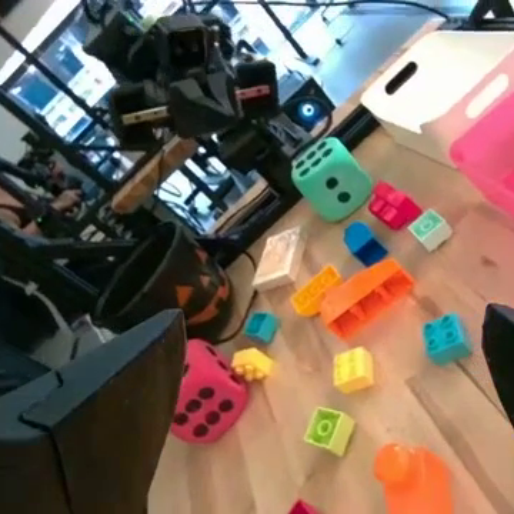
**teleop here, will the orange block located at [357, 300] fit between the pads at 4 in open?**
Yes

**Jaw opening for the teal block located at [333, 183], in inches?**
4.1 in

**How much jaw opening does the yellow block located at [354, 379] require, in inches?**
1.4 in

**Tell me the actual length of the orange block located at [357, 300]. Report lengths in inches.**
3.7 in

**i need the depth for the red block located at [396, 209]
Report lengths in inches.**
20.8 in

